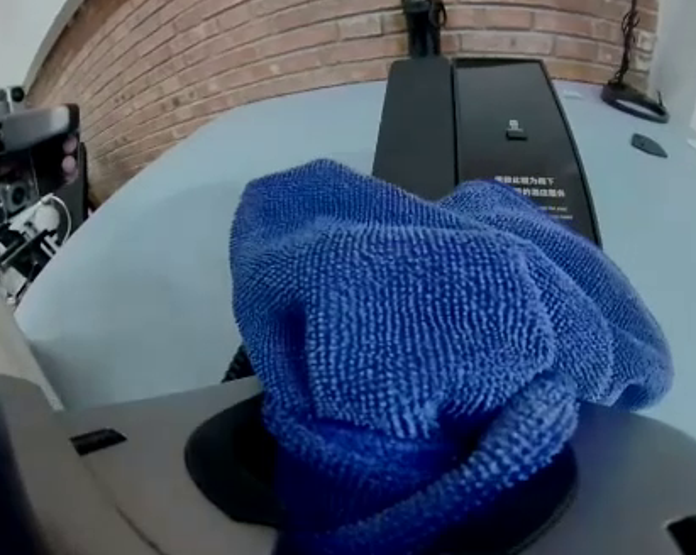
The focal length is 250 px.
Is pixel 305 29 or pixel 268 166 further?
pixel 305 29

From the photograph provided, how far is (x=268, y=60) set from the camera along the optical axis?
566mm

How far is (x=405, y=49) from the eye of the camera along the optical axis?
0.461 m

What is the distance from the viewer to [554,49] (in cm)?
33.0

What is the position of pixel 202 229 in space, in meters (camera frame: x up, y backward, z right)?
(0.048, -0.263, -0.161)

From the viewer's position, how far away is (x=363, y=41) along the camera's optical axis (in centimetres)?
47.2

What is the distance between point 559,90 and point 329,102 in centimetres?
50.5

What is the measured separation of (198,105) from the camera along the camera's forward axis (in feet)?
2.427

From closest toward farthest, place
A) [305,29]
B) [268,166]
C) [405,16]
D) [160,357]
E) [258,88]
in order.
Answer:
[160,357], [268,166], [405,16], [305,29], [258,88]

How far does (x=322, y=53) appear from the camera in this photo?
1.707 feet

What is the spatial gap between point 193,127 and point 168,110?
141 mm

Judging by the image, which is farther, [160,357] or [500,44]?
[500,44]

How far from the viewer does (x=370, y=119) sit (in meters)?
0.356

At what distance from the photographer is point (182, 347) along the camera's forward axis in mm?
179

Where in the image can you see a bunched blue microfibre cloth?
(419,330)

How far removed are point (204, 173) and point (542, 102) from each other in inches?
17.44

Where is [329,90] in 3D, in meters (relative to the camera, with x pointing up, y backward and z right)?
(0.491, -0.568, -0.064)

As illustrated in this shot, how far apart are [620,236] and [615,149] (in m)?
0.175
